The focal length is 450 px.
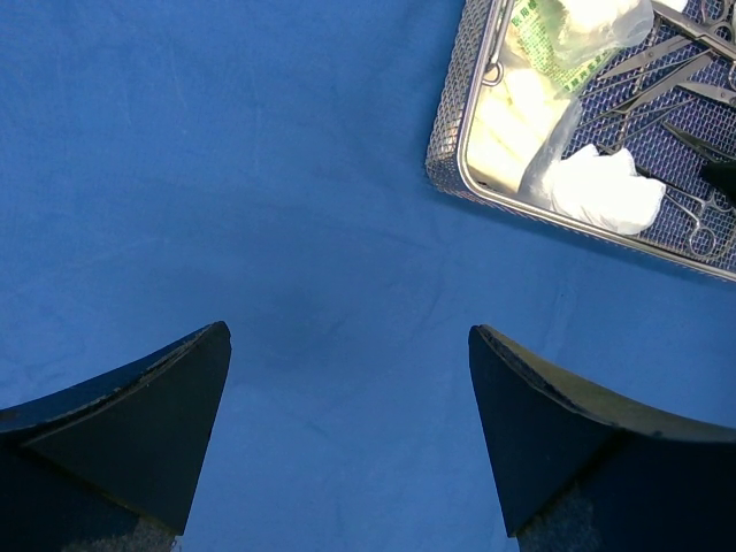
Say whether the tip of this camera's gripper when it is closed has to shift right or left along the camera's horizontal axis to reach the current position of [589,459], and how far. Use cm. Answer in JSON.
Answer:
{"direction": "right", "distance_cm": 4.0}

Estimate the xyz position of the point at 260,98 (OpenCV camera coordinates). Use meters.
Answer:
(-0.069, -0.120, 0.296)

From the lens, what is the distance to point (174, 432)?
0.106 metres

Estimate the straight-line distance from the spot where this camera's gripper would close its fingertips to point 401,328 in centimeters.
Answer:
20.5

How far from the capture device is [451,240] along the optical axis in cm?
34.9

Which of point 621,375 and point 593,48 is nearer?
point 593,48

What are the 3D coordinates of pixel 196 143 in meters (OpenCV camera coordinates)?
(-0.110, -0.089, 0.291)

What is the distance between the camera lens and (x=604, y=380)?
0.412m

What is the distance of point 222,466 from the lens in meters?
0.331

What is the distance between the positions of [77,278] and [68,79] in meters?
0.121

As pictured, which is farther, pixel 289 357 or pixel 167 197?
pixel 289 357

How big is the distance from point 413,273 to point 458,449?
0.522 feet

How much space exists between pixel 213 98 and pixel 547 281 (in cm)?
29.1

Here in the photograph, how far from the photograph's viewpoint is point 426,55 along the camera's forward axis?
1.048 feet

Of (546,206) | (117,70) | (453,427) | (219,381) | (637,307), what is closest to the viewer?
(219,381)

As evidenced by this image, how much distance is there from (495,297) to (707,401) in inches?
10.96

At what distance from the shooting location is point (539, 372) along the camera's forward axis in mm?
100

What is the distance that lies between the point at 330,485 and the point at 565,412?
1.040ft

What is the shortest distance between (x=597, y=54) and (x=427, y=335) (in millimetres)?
238

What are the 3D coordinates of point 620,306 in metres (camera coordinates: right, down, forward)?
(0.229, 0.023, 0.403)

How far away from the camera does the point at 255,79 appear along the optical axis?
0.964ft

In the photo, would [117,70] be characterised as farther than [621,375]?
No

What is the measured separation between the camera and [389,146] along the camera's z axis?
0.324 metres

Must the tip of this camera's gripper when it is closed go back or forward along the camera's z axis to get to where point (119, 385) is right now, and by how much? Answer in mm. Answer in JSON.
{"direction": "back", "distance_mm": 58}

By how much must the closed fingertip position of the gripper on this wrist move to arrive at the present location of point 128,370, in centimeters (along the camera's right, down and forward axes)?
(-4.8, 0.3, -4.8)

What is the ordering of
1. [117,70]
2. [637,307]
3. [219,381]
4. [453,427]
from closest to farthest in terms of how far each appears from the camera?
[219,381]
[117,70]
[453,427]
[637,307]

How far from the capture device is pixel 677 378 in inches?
17.18
